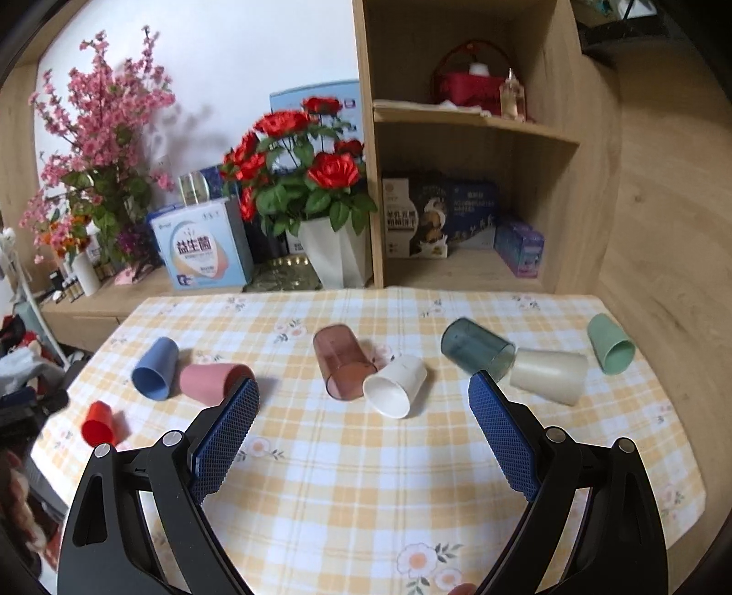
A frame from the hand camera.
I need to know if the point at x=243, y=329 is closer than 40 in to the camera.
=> Yes
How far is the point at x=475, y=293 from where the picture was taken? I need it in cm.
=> It's roughly 56.0 cm from the lens.
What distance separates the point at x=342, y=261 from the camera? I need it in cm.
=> 57.6 cm, roughly.
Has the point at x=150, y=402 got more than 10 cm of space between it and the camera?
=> Yes
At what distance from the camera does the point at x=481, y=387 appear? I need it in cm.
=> Its depth is about 10.1 cm.
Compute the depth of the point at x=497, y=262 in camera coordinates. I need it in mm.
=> It's roughly 717 mm from the lens.
